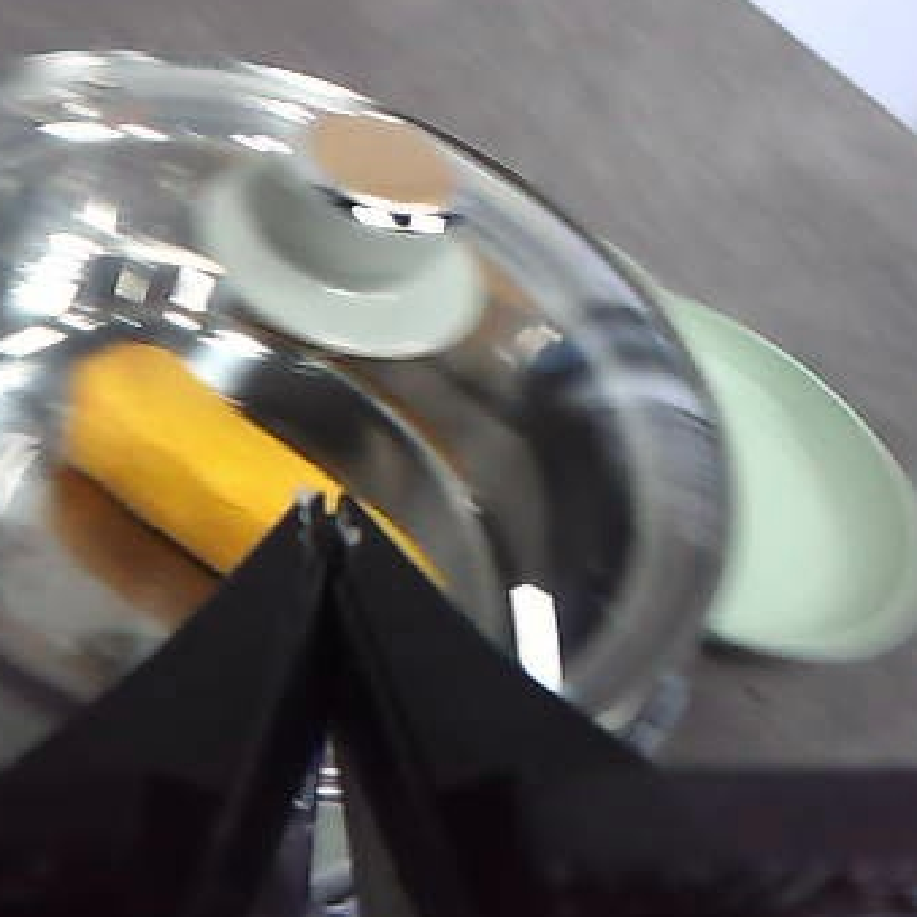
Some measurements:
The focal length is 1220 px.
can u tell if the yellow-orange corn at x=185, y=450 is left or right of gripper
Left, I think.

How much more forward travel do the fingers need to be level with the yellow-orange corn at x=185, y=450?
Still 203 mm.

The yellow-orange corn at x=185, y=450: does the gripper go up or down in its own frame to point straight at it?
It's down.

